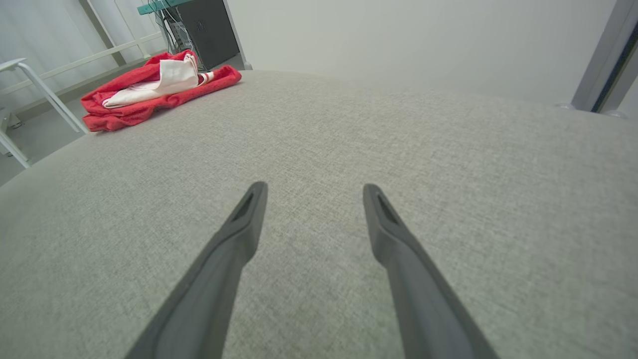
Query: Distance of pixel (403,158) from the lens in centimeters?
Result: 17.5 cm
Query: What is the Euclidean distance between pixel (63,297) and pixel (45,182) in centimeters?
Result: 19.5 cm
Query: Depth difference? pixel (45,182) vs. pixel (430,278). I need it in centimeters.
Result: 18.3 cm
Query: How far from the camera would you say pixel (184,20) is in centimeters?
Result: 170.9 cm
Query: Checking: how far is pixel (353,312) from my camera right now in centimeters?
Result: 10.2 cm
